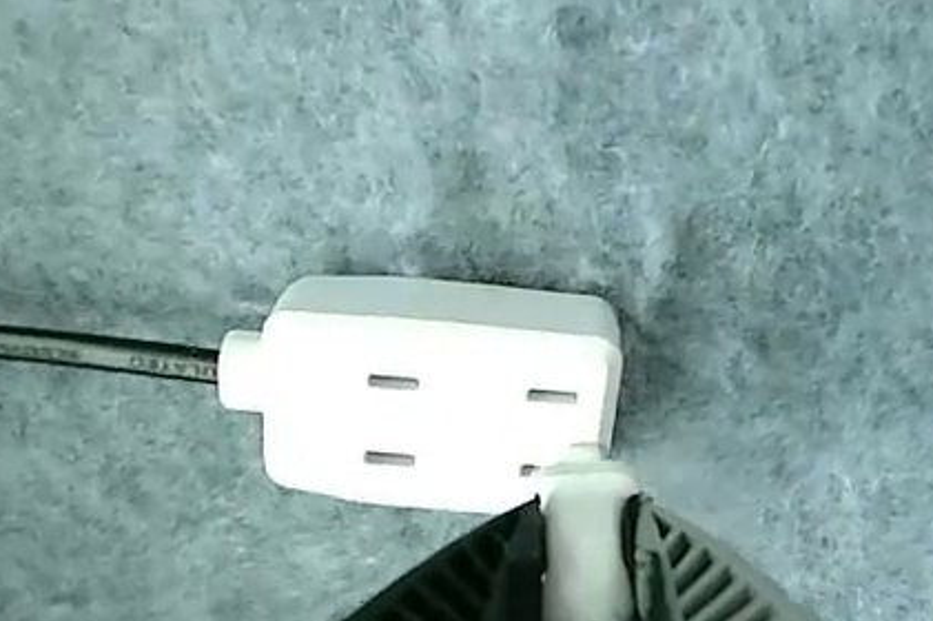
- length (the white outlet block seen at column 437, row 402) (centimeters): 6.0
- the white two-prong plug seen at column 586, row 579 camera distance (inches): 5.0
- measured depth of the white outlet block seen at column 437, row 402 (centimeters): 14.2
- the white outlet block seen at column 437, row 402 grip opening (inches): 1.3
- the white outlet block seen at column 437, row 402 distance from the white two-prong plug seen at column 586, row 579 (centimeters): 3.5
